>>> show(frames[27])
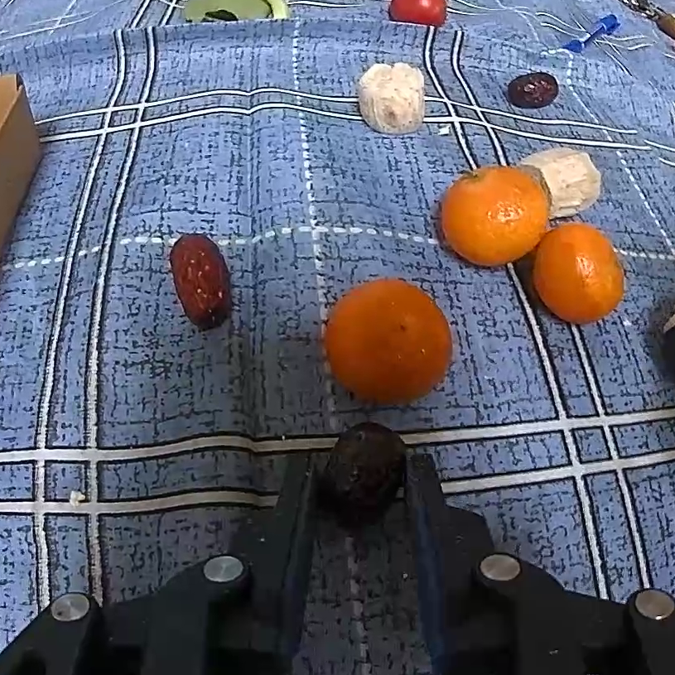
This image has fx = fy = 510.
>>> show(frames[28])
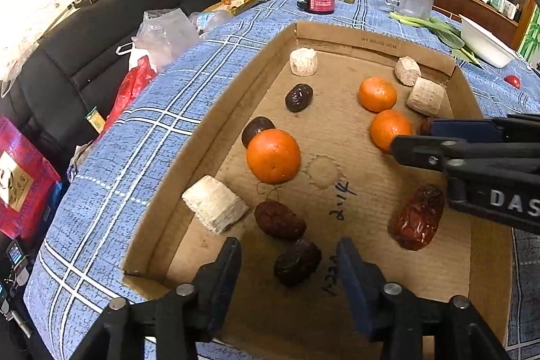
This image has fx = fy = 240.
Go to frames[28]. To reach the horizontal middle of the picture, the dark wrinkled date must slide left.
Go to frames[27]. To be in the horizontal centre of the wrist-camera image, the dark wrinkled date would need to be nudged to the right.
